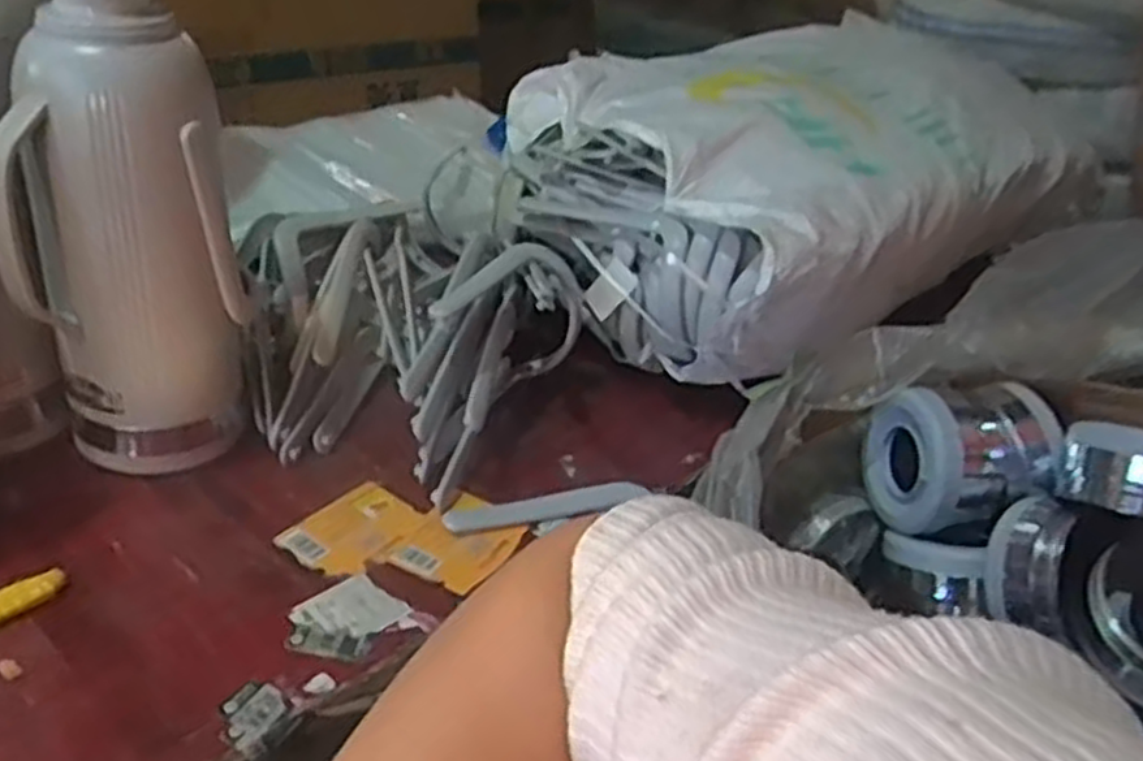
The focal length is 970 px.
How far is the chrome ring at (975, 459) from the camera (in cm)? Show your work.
Edge pixels: (861, 455), (1061, 455)
Real span ≈ 18.4 cm
Apparent span = 1061 - 861 = 200 px
Depth = focal length × real span / apparent span = 970 × 18.4 / 200 = 89.2 cm
